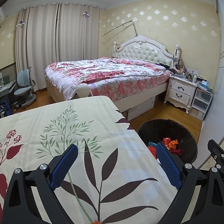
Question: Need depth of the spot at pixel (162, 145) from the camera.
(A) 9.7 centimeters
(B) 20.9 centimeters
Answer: A

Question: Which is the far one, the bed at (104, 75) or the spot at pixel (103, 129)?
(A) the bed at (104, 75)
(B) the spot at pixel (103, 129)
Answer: A

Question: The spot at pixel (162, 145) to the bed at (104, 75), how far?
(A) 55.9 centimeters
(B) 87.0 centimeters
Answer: B

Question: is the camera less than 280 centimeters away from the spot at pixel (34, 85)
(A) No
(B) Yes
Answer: B

